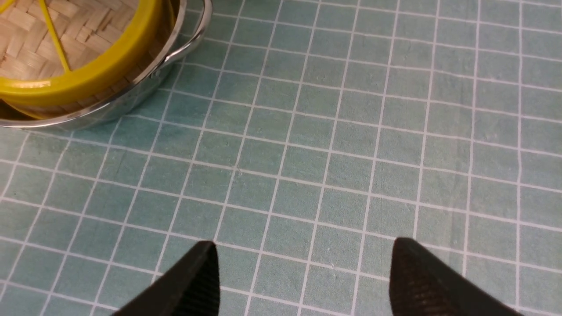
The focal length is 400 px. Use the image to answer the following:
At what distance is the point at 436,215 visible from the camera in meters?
0.40

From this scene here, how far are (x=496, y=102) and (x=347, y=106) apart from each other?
16.3 cm

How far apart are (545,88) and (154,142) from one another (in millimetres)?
440

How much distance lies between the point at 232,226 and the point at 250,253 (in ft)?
0.11

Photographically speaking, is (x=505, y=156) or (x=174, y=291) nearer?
(x=174, y=291)

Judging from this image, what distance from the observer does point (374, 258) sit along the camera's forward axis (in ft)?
1.27

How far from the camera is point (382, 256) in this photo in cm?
38.9

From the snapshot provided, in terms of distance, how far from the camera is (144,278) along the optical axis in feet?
1.29

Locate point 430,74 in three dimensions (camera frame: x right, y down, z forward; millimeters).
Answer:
(162, -104, 460)

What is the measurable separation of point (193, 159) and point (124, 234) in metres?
0.10

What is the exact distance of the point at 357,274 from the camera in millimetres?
384

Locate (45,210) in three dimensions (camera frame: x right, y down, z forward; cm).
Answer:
(-25.9, 4.9, 42.6)

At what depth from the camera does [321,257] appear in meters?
0.39

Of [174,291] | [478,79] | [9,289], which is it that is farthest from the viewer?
[478,79]

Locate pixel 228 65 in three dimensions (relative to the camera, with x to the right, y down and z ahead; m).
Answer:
(-0.073, -0.121, 0.481)

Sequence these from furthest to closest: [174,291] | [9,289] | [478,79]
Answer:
[478,79]
[9,289]
[174,291]

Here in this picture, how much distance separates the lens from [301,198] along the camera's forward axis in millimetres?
415

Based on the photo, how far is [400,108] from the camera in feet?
1.47

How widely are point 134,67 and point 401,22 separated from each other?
316 millimetres

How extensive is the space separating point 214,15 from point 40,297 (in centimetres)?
37.4

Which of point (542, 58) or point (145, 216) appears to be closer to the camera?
point (145, 216)

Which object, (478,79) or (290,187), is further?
(478,79)

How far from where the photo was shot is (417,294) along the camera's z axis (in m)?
0.10
